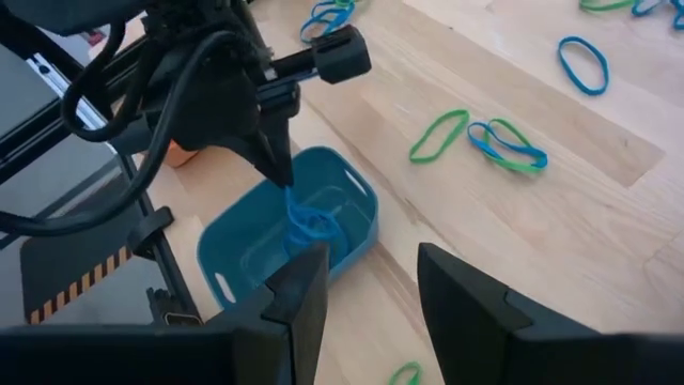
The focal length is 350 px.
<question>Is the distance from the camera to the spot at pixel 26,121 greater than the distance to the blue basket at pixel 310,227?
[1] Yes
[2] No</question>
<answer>1</answer>
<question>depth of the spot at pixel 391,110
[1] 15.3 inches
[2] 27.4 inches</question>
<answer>1</answer>
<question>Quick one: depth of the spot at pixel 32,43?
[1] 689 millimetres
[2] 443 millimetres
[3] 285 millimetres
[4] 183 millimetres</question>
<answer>2</answer>
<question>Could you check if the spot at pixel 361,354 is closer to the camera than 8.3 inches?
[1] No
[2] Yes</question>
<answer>1</answer>
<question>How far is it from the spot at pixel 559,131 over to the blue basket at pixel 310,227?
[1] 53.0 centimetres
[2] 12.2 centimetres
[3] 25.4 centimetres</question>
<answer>3</answer>
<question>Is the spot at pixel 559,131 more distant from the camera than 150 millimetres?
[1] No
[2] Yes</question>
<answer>2</answer>
